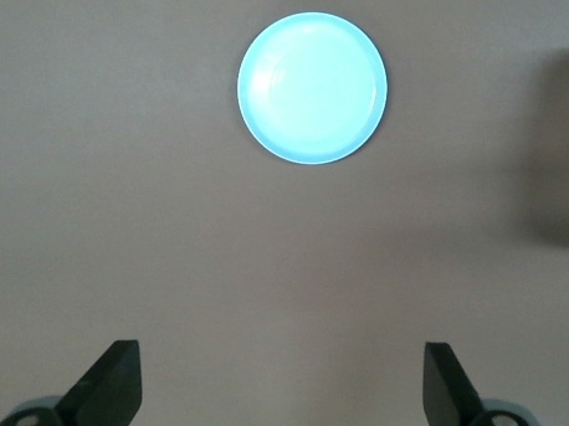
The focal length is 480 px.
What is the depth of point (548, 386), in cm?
66.5
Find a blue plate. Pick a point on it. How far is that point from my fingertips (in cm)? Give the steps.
Where the fingertips would meet: at (281, 369), depth ≈ 16.4 cm
Blue plate: at (312, 71), depth ≈ 60.4 cm
Forward = object depth − fingertip depth = 60.4 − 16.4 = 44.0 cm
Right of the fingertips ≈ 1.1 cm
Down from the fingertips ≈ -20.8 cm
Straight-line distance = √(forward² + right² + down²) = √(44.0² + 1.1² + (-20.8)²) = 48.7 cm
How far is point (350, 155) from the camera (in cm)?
62.6
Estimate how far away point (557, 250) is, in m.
0.63
